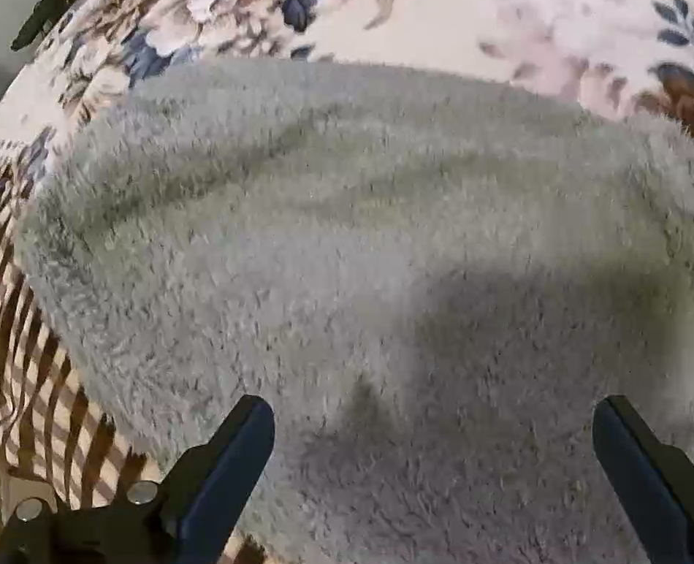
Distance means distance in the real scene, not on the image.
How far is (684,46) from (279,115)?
0.895ft

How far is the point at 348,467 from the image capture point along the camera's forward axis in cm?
18.3

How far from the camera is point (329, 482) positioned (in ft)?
0.598

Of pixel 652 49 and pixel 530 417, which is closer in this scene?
pixel 530 417

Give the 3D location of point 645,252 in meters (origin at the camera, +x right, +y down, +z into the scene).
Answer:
(0.138, -0.014, 0.175)

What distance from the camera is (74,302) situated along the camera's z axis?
23.1cm

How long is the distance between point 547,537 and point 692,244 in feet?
0.510

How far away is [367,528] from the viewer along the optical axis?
173 millimetres

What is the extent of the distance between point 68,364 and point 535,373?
29.0 centimetres

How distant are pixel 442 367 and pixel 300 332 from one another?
0.215 feet

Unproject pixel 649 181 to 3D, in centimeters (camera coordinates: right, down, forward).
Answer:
(14.7, -5.0, 17.9)

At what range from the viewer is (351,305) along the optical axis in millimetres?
203

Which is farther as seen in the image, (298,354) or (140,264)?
(140,264)

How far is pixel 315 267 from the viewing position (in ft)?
0.696

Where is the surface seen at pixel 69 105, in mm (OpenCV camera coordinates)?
(-282, -166, 355)

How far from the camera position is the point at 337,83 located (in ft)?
0.769

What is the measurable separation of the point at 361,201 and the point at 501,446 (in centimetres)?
13.1

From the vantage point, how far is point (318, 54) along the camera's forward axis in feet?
0.896

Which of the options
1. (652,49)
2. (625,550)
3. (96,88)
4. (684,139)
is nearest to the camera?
(625,550)

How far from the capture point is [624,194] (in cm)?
18.2

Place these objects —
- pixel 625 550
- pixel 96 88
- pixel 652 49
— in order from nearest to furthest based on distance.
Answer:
pixel 625 550 < pixel 652 49 < pixel 96 88

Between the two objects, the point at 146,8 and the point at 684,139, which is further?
the point at 146,8

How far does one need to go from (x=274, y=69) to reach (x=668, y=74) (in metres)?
0.250
